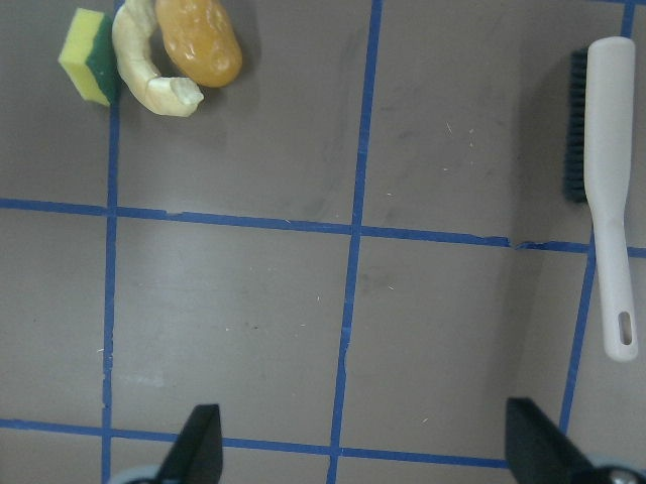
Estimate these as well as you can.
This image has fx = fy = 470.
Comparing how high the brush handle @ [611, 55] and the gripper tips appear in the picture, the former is higher.
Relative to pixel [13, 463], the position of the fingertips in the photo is higher.
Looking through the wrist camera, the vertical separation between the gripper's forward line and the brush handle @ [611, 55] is 19.1 cm up.
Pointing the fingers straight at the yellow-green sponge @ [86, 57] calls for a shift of 21.8 cm left and 19.1 cm up.
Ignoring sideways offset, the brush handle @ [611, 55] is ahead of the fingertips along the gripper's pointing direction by 25.5 cm.
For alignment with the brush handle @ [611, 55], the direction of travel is right.
